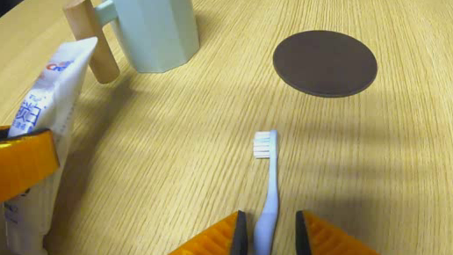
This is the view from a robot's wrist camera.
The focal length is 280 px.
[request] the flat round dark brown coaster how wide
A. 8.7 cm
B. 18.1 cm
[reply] A.
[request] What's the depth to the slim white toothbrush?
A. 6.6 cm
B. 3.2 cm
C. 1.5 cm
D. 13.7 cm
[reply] D.
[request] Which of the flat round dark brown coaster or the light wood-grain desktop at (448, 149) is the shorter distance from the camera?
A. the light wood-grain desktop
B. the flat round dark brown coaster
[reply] A.
